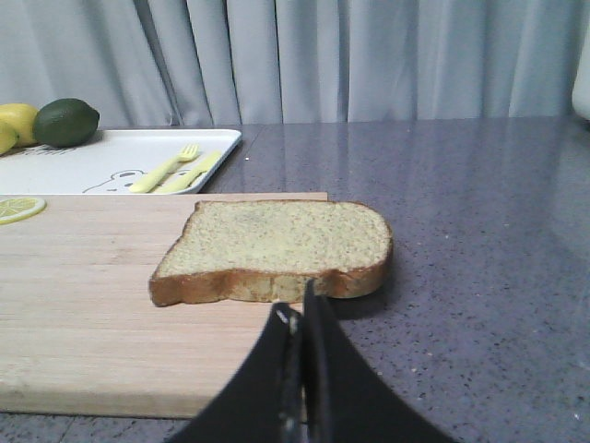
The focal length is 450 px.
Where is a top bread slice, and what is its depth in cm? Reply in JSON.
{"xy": [249, 251], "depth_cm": 28.3}
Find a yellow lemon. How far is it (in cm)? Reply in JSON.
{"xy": [19, 115], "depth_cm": 64.0}
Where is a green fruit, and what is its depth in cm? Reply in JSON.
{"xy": [66, 122], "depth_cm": 62.8}
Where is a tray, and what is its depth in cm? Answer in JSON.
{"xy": [103, 166], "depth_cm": 56.4}
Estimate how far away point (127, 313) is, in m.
0.259
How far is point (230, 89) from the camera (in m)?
0.753
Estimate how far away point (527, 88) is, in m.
0.698
